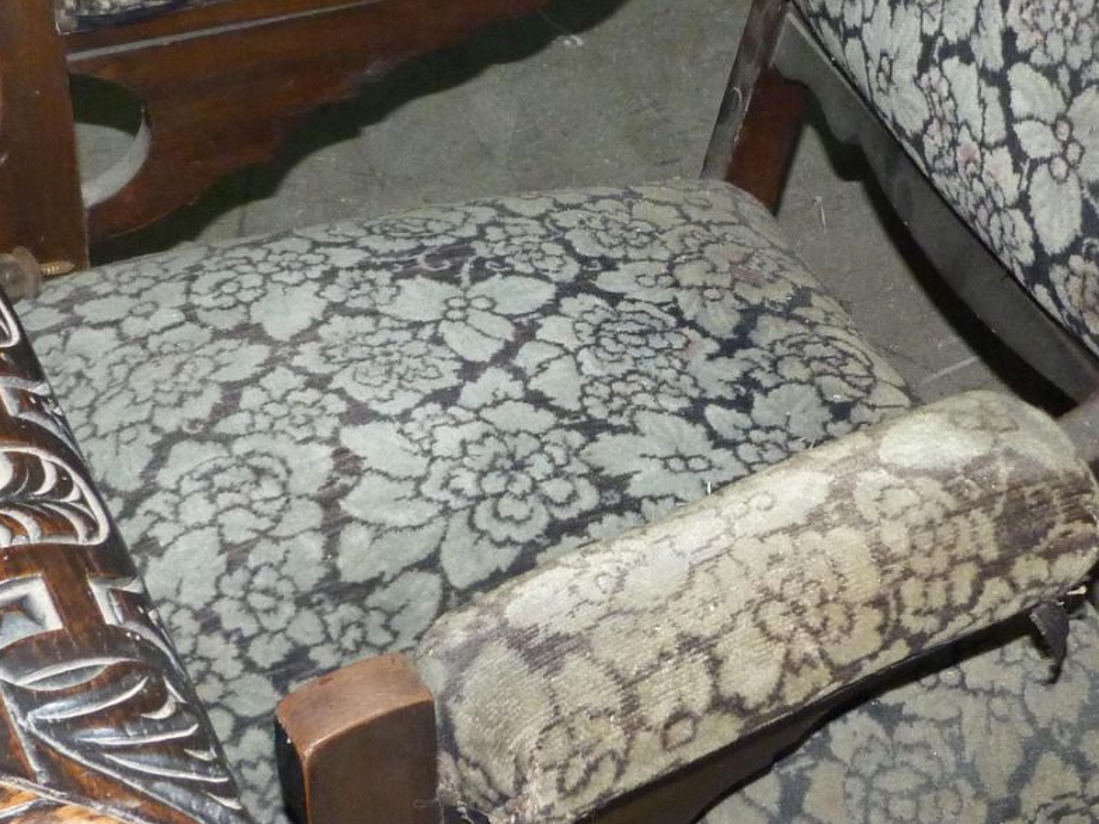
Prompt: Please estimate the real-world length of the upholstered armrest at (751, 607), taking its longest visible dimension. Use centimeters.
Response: 31 cm or so.

